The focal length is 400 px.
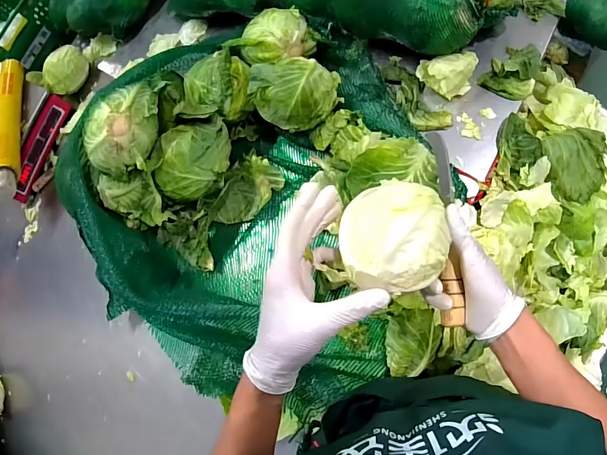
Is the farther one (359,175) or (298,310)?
(359,175)

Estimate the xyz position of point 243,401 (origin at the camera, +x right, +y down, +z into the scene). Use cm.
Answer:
(-5.6, 14.8, 31.6)

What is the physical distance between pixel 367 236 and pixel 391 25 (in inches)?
16.76

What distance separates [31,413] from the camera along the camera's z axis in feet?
2.563

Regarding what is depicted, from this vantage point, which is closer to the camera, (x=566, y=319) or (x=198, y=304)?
(x=198, y=304)

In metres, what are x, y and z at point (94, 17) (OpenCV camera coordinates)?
(-0.591, -0.571, 0.865)

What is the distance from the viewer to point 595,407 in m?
0.269

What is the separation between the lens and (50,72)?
2.819 ft

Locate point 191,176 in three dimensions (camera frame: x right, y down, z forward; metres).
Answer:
(-0.182, -0.083, 0.624)

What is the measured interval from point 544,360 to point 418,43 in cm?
48.7

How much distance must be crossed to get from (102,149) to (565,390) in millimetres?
682

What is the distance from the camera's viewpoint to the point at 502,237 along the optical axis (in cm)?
54.3

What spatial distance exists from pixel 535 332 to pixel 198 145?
20.69 inches

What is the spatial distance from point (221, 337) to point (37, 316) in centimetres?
62.3

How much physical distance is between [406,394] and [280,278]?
0.230 m

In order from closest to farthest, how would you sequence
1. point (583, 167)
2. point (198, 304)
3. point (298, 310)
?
point (298, 310) < point (198, 304) < point (583, 167)

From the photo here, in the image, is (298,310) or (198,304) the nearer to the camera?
(298,310)

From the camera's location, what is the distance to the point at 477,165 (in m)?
0.593

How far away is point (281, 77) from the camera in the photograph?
58.5 cm

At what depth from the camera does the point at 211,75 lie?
25.03 inches

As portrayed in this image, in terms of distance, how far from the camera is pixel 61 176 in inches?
27.30

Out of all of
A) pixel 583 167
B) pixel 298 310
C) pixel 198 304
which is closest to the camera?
pixel 298 310

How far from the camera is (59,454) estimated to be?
720 mm
